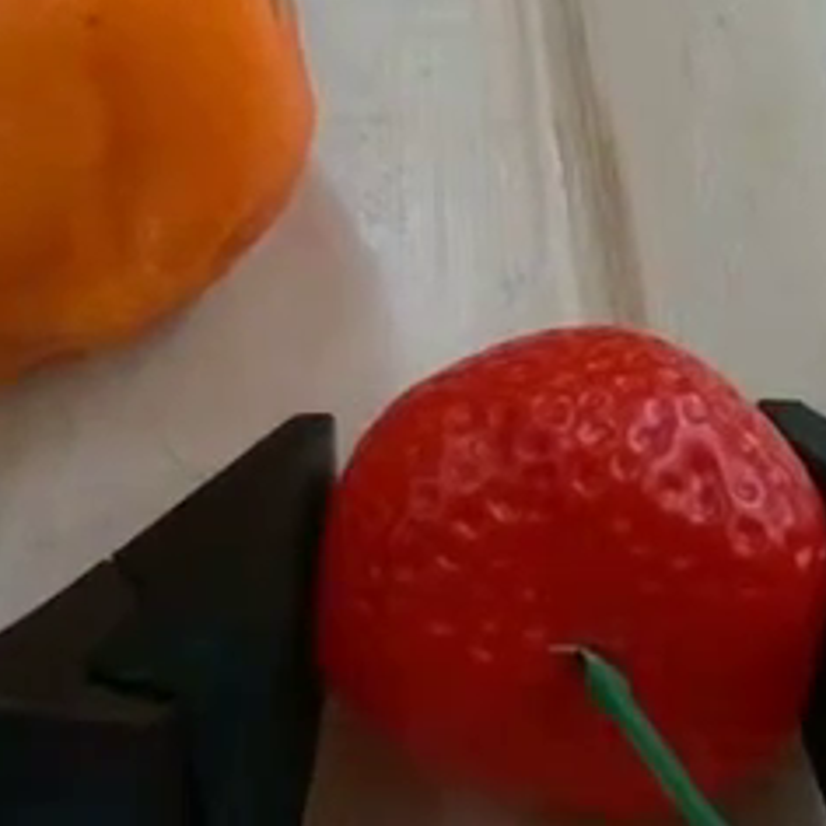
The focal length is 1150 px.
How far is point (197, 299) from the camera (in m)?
0.131
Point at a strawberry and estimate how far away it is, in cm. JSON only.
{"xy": [579, 502], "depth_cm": 7.8}
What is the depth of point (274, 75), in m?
0.102
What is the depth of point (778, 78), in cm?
14.2
